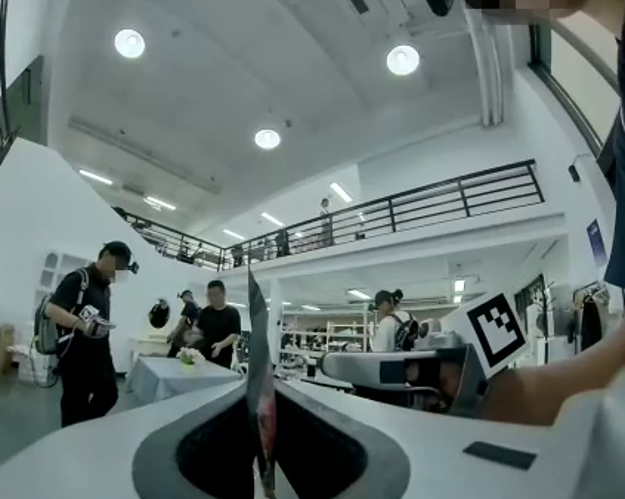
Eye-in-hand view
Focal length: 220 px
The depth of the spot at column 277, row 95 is 191.3 in.
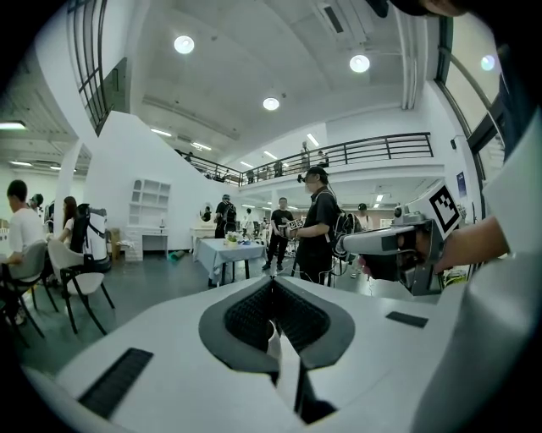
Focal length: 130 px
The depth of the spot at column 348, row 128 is 151.9 in.
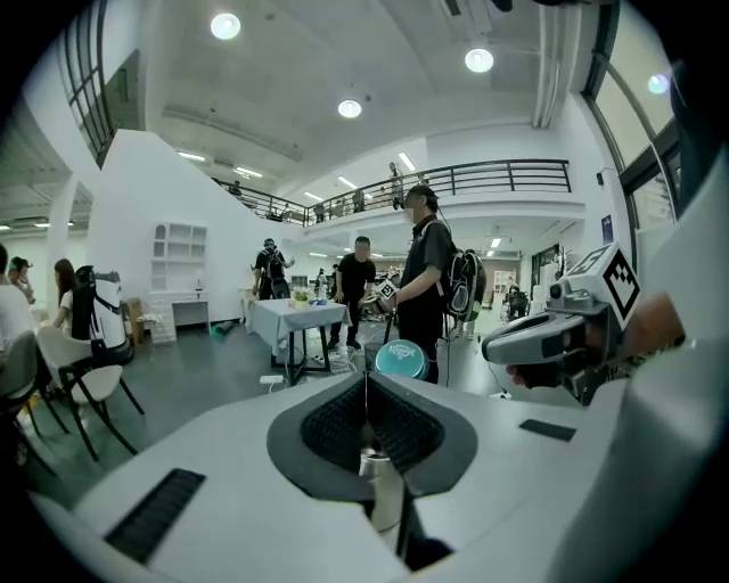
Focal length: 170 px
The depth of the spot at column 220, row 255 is 115.1 in.
